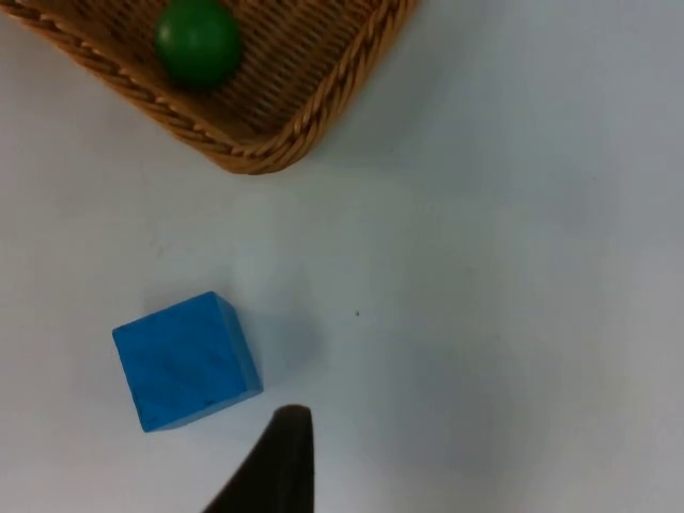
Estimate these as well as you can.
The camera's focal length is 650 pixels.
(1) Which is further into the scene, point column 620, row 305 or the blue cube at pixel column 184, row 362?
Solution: point column 620, row 305
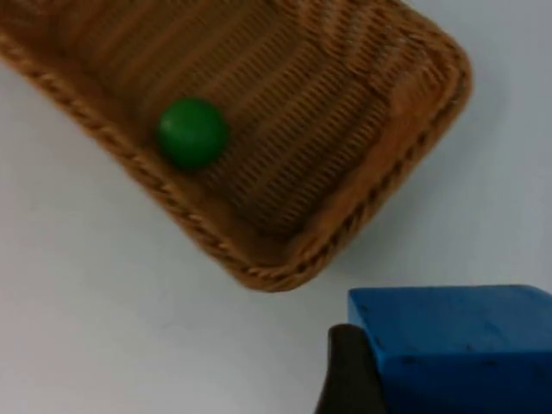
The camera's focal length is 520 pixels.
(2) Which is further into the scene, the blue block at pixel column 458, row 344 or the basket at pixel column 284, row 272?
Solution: the basket
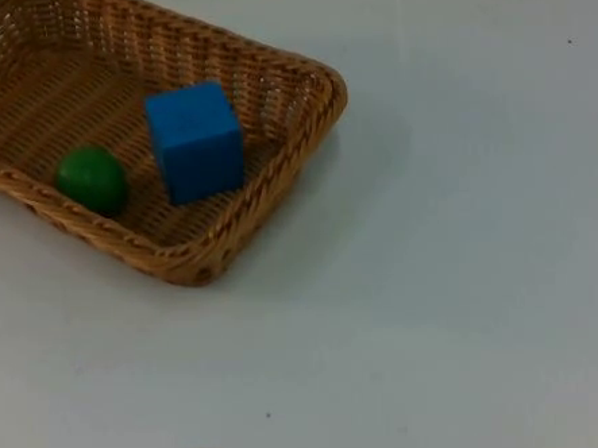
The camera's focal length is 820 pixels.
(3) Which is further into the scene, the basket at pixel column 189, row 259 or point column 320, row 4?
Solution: point column 320, row 4
